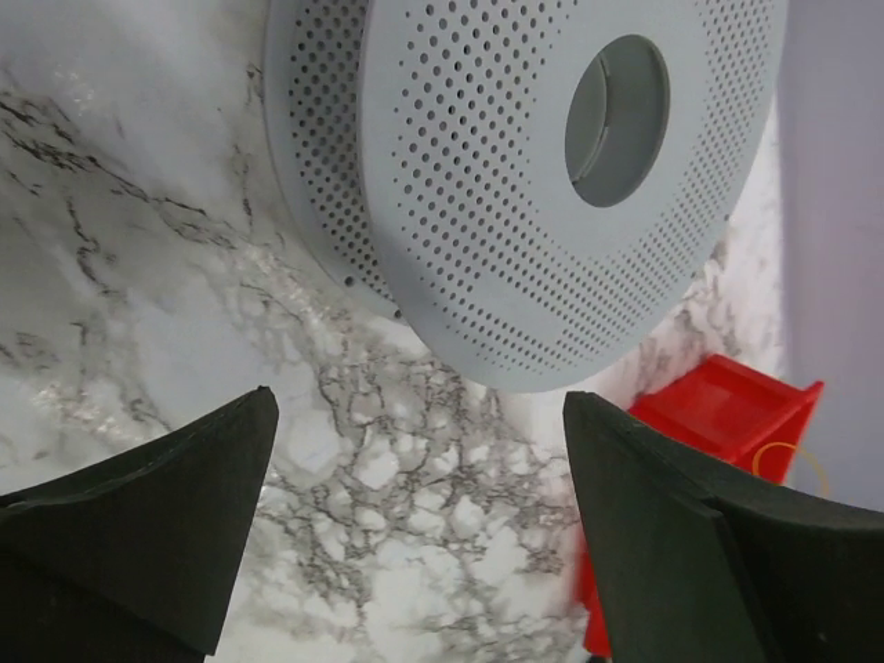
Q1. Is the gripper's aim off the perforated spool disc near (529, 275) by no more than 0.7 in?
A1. no

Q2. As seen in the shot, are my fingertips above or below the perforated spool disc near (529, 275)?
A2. below

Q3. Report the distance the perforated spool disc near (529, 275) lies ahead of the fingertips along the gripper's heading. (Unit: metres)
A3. 0.050 m

